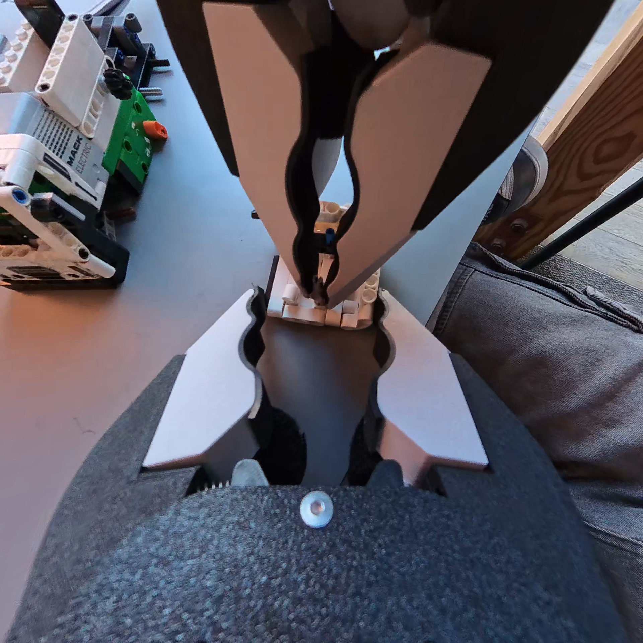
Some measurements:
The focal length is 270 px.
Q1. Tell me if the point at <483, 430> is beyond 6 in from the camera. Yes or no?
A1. No

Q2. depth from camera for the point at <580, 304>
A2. 10.8 in

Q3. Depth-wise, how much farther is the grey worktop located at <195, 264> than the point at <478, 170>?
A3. 3.9 in

